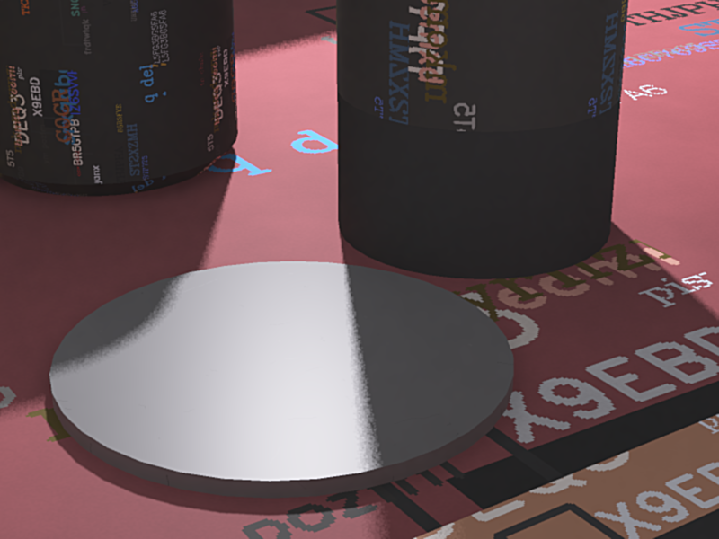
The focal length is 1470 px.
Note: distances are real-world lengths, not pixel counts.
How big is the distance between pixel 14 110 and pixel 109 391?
13.2cm

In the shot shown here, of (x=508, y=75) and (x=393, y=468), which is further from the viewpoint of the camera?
(x=508, y=75)

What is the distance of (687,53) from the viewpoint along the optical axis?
22.25 inches

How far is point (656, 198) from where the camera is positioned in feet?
1.40

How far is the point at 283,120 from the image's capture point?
0.49 meters

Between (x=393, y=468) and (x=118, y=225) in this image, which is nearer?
(x=393, y=468)

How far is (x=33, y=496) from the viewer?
28.6cm

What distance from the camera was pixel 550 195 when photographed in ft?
1.22

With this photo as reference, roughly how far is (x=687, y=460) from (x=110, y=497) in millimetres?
134

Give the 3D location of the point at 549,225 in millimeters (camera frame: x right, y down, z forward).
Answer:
(49, -11, 375)

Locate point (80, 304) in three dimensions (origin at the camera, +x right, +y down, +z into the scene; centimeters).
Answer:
(-6.9, 0.9, 36.3)

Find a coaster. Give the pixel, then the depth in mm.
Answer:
(281, 379), 320 mm

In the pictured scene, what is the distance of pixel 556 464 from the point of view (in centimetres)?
29.6

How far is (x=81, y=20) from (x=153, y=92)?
0.095 ft

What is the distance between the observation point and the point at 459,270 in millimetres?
377

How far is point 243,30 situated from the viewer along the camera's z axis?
0.60 meters

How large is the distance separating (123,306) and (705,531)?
0.674 feet

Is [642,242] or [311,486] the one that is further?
[642,242]
